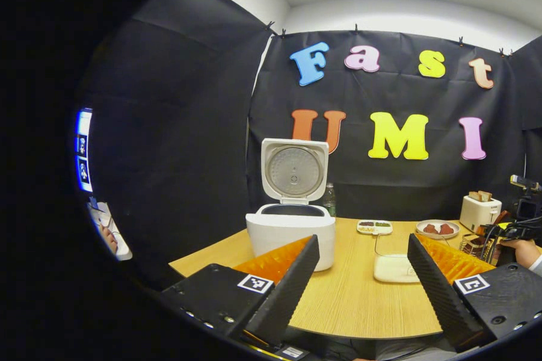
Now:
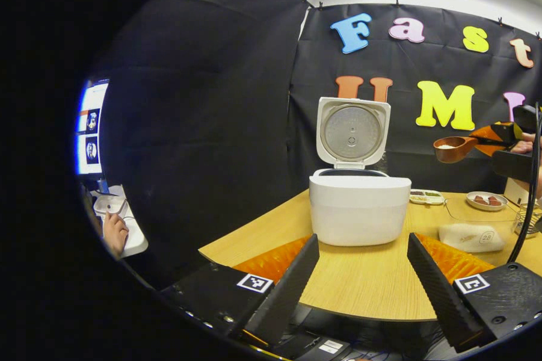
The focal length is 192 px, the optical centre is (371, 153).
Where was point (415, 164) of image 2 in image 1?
[368, 195]
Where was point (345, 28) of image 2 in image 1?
[303, 59]
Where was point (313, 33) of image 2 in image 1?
[274, 64]
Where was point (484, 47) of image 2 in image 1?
[440, 72]
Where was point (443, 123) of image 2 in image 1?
[396, 154]
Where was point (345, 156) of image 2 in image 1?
[289, 193]
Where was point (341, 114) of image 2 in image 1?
[283, 154]
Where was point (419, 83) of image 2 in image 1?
[372, 115]
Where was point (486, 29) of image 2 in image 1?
[444, 51]
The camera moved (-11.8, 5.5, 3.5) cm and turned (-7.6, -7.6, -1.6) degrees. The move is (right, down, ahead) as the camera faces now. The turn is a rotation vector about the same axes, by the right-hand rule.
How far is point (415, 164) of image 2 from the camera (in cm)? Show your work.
Match in image 1: (368, 195)
Lens distortion: too large to triangulate
Depth: about 100.6 cm
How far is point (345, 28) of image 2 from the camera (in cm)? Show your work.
Match in image 1: (303, 59)
Lens distortion: too large to triangulate
Depth: about 97.5 cm
